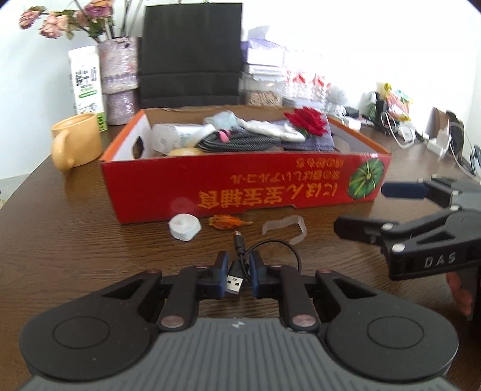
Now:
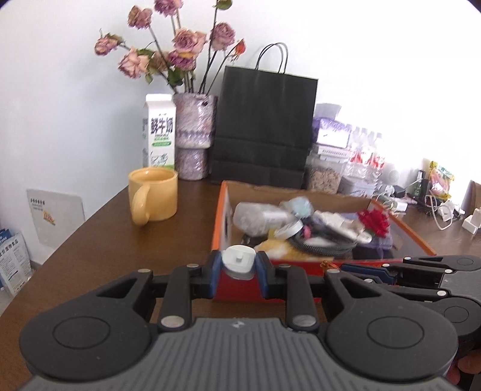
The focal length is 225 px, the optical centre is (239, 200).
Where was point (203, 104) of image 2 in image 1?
[125, 47]
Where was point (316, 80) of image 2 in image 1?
[240, 4]
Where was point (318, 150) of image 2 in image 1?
[250, 70]
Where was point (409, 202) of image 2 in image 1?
[364, 123]
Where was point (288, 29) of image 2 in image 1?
out of view
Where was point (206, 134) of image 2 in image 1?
[132, 75]
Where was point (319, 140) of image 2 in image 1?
[249, 61]
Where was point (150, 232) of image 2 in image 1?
[74, 176]
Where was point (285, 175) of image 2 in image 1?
[218, 101]
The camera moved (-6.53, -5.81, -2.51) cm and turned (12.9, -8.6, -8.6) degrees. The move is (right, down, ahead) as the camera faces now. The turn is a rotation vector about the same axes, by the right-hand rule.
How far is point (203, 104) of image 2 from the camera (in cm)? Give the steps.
Same point in image 1: (125, 47)
Lens distortion: too large to triangulate
Depth ≈ 53.5 cm
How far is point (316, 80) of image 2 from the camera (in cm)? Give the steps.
Same point in image 1: (240, 4)
Lens distortion: too large to triangulate
Depth ≈ 50.2 cm
